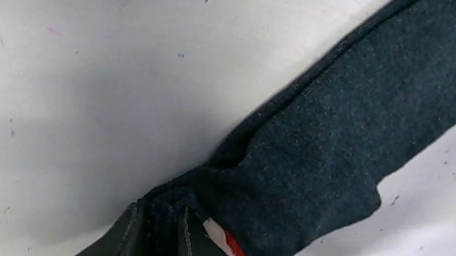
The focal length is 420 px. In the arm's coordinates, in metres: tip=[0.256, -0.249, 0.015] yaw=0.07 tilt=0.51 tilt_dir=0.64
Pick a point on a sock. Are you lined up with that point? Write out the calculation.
Sock: pixel (296, 172)
Going straight down, the gripper lands at: (163, 213)
Error right in the picture ≈ 0.053 m
Error up in the picture ≈ 0.004 m
Picture right, in the arm's axes = (cos(yaw), sin(yaw)) = (cos(0.07), sin(0.07)) = (0.998, 0.070)
Picture up, in the arm's axes = (-sin(yaw), cos(yaw)) = (-0.070, 0.998)
Move = error right × picture right + error up × picture up = 0.053 × (0.998, 0.070) + 0.004 × (-0.070, 0.998) = (0.053, 0.008) m
Target = tip + move = (0.256, -0.249) + (0.053, 0.008) = (0.309, -0.241) m
Length of the move = √(0.053² + 0.008²) = 0.054 m
Lined up (within 0.02 m)? 0.054 ≥ 0.02, so no
